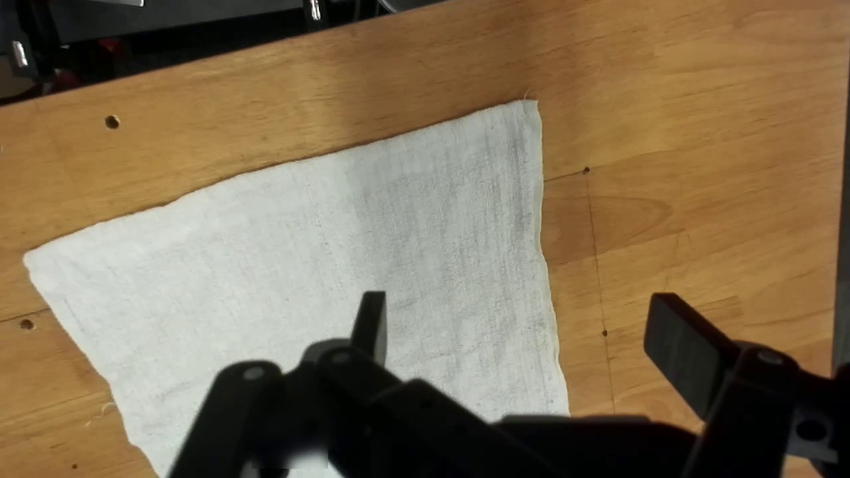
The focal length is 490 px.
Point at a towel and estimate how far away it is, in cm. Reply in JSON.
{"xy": [333, 246], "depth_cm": 37.7}
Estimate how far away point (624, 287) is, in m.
0.422
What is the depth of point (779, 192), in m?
0.409
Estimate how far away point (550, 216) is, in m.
0.391
